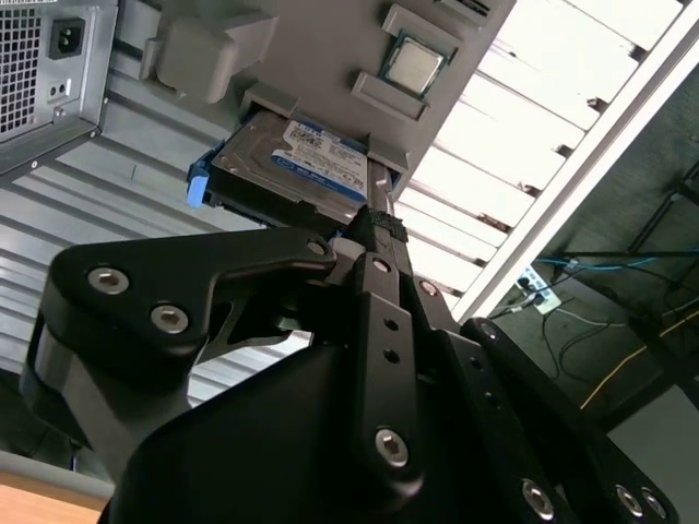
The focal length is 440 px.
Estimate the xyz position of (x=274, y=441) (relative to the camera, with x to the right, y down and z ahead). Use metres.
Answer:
(-0.011, 0.027, 0.064)

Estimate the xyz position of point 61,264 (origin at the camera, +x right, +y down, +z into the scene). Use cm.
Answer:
(-4.7, 0.1, 7.1)

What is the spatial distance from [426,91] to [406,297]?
0.796 feet

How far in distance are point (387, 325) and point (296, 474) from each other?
4.2 cm

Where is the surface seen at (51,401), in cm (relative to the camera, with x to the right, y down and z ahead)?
(-5.5, 2.7, 8.0)

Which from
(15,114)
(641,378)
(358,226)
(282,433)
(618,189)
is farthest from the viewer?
(641,378)

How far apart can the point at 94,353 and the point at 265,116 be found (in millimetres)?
248

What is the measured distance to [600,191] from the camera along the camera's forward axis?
1.240 meters

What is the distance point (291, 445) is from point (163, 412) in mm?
21

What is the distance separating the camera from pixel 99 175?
37.8 centimetres

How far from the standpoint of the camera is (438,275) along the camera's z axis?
42.0cm

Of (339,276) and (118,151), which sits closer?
(339,276)

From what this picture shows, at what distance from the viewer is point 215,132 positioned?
354mm

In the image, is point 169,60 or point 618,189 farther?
point 618,189

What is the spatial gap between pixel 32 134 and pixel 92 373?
298 mm

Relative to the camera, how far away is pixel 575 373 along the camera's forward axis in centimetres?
162.4

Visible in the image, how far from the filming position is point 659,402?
1.600 m

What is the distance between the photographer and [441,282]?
42.3 centimetres

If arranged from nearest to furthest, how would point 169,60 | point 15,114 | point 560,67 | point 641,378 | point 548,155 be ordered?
point 169,60 → point 15,114 → point 560,67 → point 548,155 → point 641,378

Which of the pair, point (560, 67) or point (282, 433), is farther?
point (560, 67)

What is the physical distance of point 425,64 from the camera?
30.4cm

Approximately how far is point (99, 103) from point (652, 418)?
6.472 feet

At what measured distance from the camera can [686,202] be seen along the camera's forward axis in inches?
48.18
